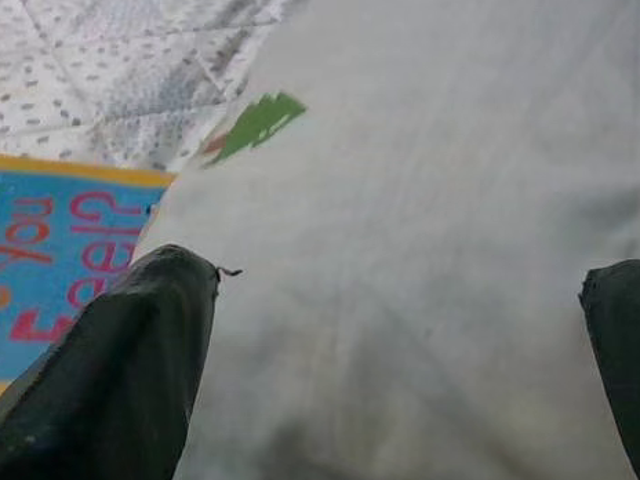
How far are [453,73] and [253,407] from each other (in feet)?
0.423

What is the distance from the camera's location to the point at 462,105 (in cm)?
18.0

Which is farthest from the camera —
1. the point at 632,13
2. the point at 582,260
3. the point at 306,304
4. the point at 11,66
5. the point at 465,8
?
the point at 11,66

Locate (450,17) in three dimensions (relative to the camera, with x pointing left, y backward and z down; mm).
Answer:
(-50, -214, -86)

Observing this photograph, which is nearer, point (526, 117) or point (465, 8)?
point (526, 117)

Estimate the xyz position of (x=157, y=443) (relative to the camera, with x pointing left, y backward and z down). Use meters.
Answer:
(0.022, -0.076, 0.027)

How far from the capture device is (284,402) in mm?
170

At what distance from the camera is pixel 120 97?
424 mm

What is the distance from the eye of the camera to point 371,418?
0.519 feet

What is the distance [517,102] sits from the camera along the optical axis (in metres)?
0.173

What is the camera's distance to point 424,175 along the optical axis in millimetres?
169

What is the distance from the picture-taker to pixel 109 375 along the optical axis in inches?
2.54

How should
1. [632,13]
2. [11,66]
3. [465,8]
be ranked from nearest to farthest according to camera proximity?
[632,13], [465,8], [11,66]

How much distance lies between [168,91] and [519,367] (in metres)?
0.368

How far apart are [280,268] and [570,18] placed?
133 millimetres

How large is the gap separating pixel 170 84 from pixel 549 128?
345mm

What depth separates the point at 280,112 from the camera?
22.1cm

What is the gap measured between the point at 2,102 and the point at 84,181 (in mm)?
106

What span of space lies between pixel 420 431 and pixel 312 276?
0.054 metres

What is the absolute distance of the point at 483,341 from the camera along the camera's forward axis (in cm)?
14.4

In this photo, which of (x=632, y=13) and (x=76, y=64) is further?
(x=76, y=64)

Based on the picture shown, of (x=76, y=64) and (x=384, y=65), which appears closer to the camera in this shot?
(x=384, y=65)

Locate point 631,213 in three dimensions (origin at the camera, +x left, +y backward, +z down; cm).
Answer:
(-8.1, -14.1, -0.7)
